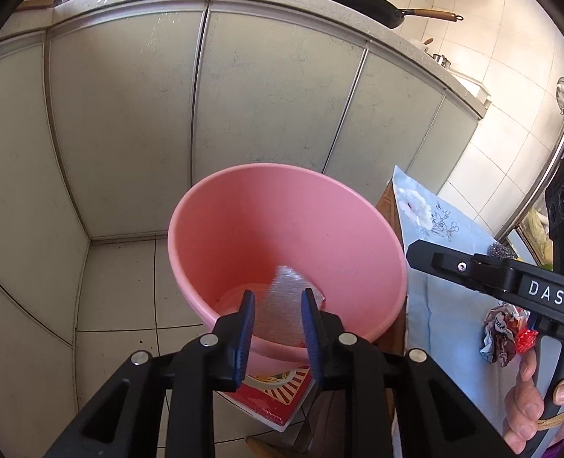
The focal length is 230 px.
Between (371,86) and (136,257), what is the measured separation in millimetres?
868

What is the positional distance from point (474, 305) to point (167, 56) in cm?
66.7

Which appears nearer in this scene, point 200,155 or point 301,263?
point 301,263

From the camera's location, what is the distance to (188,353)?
0.07 meters

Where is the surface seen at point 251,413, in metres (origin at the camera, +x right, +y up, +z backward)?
(-0.046, -0.283, -0.273)

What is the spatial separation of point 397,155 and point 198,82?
68.7 centimetres

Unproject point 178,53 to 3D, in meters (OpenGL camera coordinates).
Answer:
(-0.210, 0.364, -0.340)

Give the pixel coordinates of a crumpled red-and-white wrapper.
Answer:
(502, 337)

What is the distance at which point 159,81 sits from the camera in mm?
370

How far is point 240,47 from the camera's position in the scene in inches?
14.72

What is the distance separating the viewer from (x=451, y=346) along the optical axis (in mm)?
157

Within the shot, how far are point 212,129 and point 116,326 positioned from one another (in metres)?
0.58

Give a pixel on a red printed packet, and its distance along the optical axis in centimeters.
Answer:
(278, 393), 28.7 centimeters

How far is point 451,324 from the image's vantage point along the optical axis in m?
0.18

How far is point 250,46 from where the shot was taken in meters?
0.38

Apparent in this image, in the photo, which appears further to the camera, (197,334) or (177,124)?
(197,334)

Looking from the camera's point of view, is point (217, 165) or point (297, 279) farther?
point (217, 165)

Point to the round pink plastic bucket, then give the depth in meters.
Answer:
[221, 224], 0.266 meters

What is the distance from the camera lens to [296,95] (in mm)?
498

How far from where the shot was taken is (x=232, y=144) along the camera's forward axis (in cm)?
55.1
